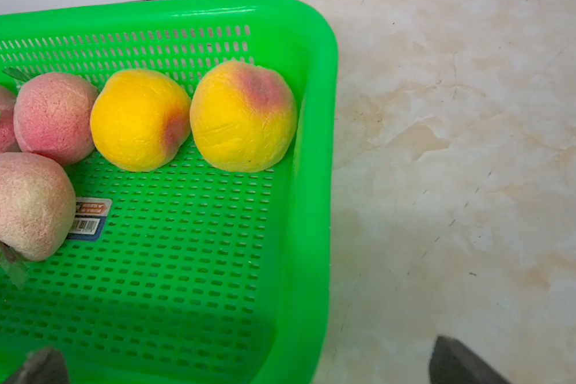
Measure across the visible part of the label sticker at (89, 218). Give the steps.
Real size: about 3.4 cm
Edges: (83, 240), (95, 198)
Apparent size = sqrt((95 - 83)^2 + (240 - 198)^2) = 44 px
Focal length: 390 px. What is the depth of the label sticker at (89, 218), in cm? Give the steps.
Distance = focal length * real size / apparent size = 390 * 3.4 / 44 = 30.1 cm
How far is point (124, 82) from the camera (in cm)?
29.4
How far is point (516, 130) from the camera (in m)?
0.292
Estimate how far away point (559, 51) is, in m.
0.331
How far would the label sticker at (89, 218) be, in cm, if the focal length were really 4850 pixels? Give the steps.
Distance = focal length * real size / apparent size = 4850 * 3.4 / 44 = 374.8 cm
